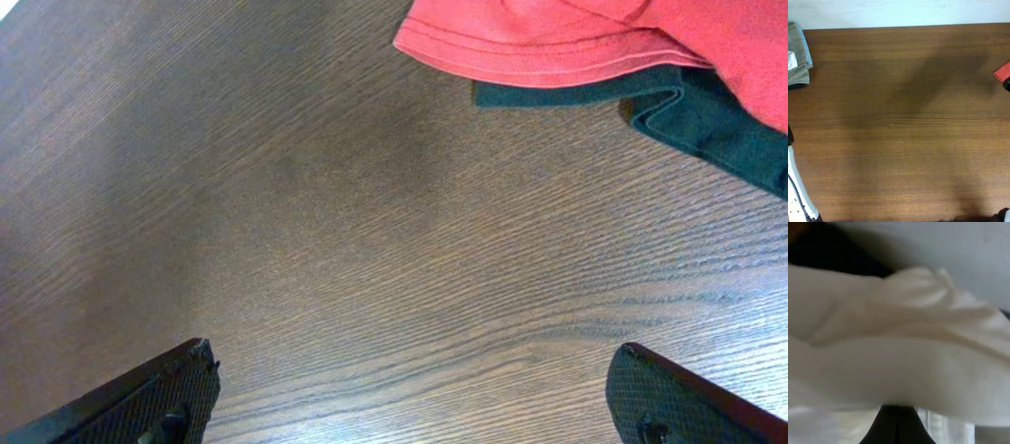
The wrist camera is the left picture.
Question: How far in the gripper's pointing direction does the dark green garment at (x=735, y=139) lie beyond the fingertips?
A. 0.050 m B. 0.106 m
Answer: B.

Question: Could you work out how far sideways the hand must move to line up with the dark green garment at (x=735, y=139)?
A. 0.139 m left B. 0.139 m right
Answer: B.

